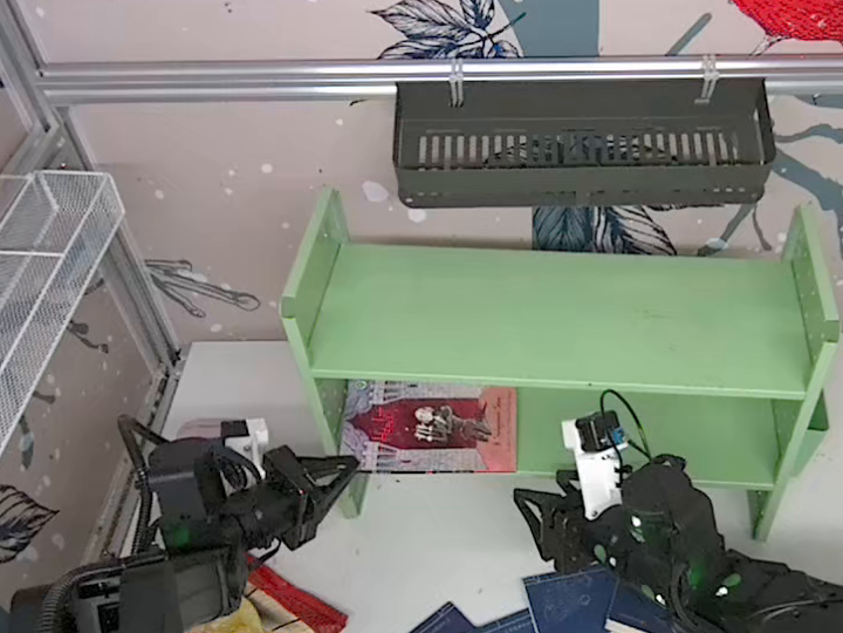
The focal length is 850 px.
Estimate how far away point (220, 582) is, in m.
0.714
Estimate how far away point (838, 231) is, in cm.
114.0
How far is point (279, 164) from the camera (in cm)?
105.7
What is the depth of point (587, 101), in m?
0.946
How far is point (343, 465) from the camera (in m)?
0.926
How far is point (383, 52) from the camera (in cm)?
95.5
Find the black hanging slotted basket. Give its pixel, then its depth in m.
(458, 141), 0.953 m
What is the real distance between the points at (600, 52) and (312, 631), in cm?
71.2
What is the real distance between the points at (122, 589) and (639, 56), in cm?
77.2
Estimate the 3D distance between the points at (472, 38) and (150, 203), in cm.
45.9
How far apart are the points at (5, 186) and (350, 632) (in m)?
0.597
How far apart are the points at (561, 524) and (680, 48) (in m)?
0.567
